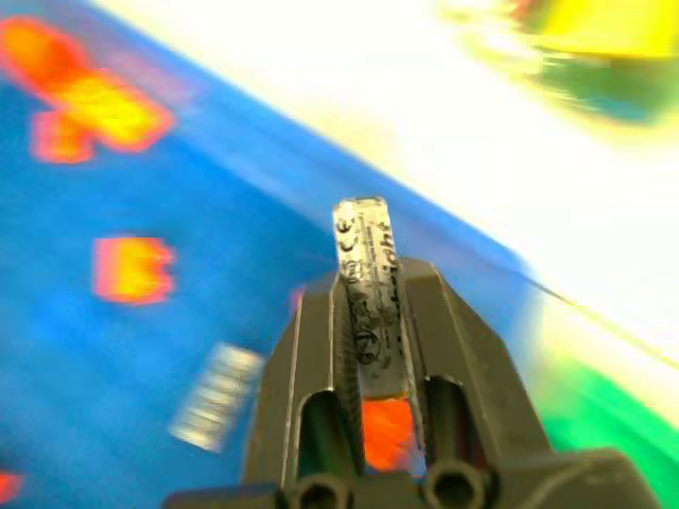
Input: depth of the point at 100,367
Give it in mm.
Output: roughly 194 mm
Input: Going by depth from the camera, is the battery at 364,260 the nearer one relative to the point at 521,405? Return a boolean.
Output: false
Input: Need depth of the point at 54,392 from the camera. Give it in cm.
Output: roughly 19 cm
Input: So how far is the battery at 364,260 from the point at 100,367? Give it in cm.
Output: roughly 16 cm
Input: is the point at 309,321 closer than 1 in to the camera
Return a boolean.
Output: false
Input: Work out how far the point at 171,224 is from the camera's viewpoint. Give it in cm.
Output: roughly 23 cm
